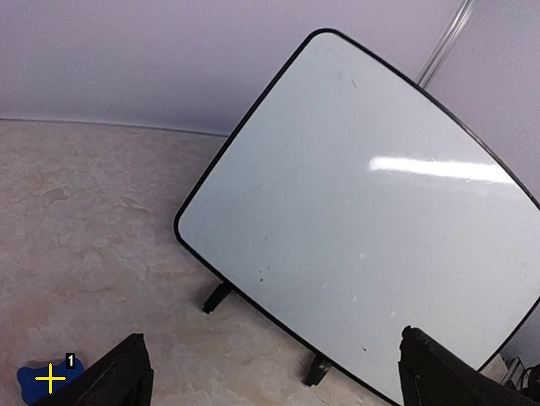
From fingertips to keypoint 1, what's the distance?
243 mm
